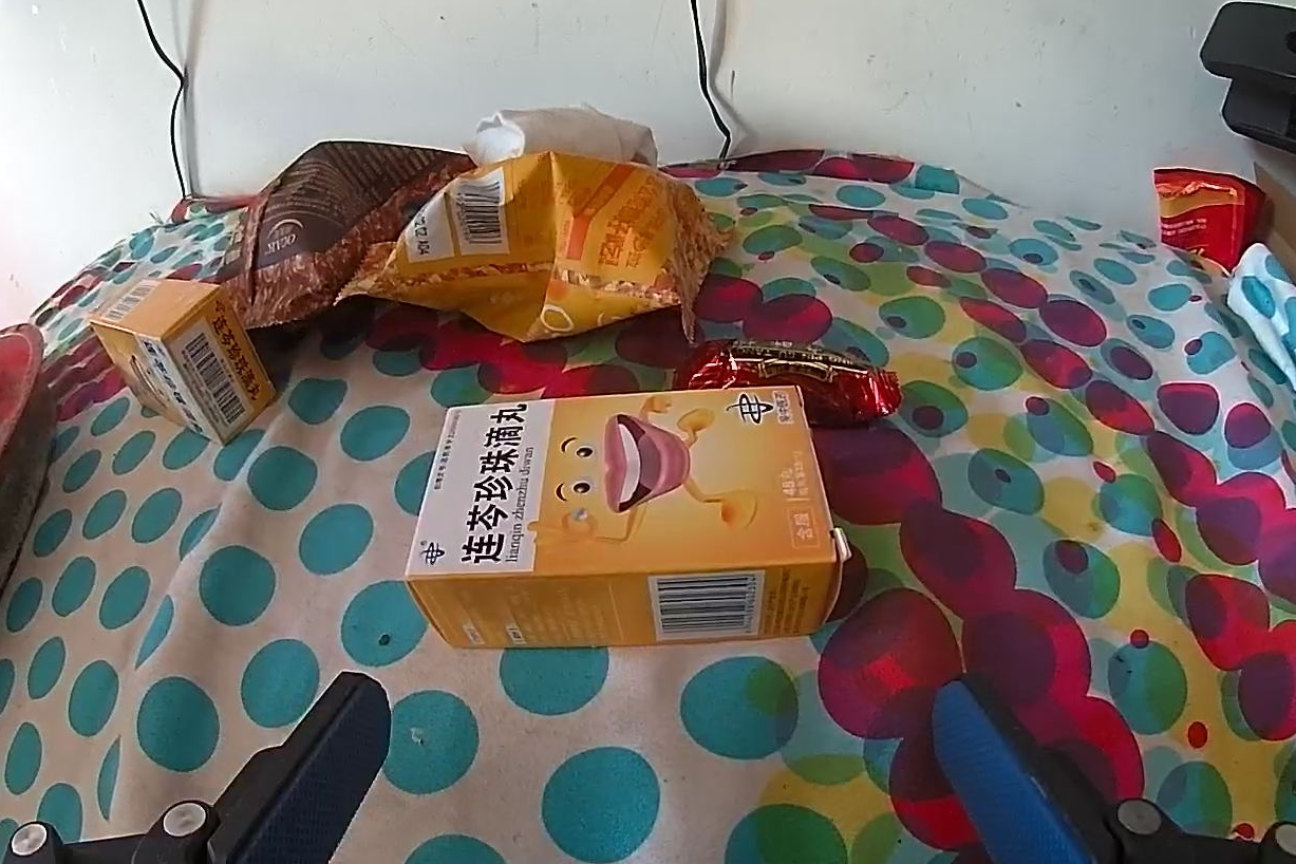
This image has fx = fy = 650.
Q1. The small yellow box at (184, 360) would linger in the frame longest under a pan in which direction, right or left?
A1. left

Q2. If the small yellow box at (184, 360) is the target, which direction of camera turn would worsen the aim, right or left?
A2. right

